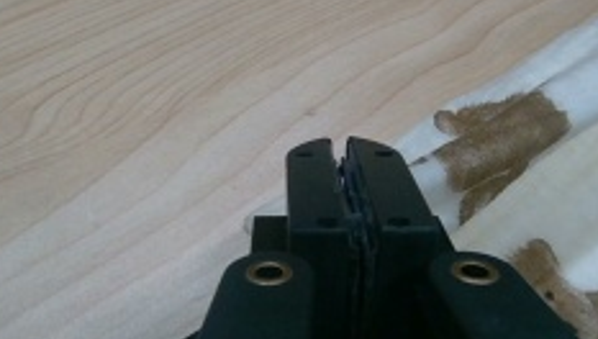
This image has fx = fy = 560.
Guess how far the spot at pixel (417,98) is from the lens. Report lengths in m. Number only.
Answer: 0.204
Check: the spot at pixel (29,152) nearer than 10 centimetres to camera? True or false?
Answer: False
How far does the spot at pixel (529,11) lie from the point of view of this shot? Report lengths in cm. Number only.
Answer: 23.8
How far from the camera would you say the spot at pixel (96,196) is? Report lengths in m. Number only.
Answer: 0.172
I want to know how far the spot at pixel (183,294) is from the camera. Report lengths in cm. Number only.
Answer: 15.5
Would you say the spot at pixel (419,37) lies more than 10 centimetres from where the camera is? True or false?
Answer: True
